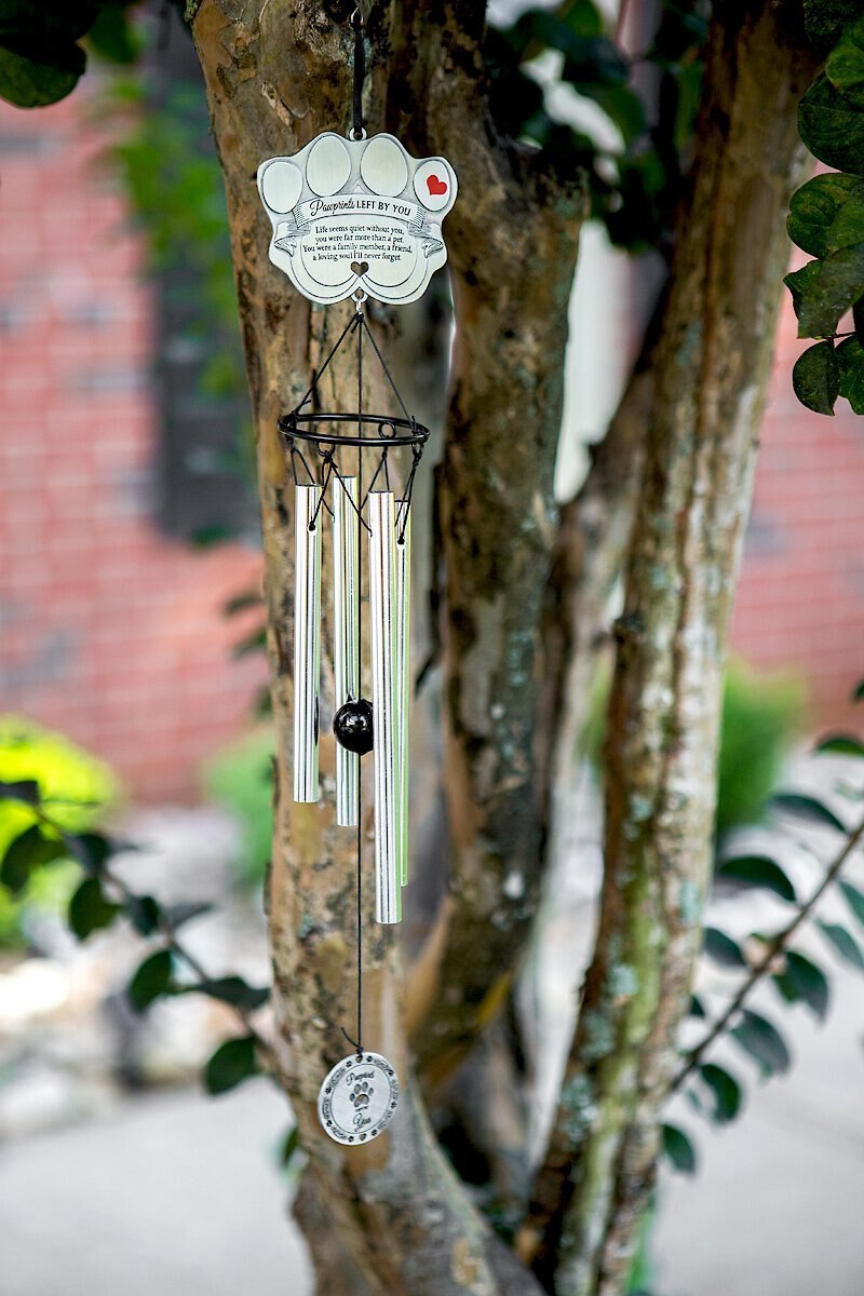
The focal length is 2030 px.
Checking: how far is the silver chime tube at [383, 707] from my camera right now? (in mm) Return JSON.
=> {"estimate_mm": 791}
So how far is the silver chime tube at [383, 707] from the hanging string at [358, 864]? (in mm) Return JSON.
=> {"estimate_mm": 100}
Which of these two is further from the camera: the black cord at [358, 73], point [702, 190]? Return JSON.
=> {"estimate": "point [702, 190]"}
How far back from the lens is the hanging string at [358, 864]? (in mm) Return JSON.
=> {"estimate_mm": 863}
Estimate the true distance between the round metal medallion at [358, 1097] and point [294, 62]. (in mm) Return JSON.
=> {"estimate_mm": 424}
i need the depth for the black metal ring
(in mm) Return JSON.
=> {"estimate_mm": 798}
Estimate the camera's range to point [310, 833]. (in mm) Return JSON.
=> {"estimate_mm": 864}
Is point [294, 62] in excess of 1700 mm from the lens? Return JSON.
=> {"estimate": false}
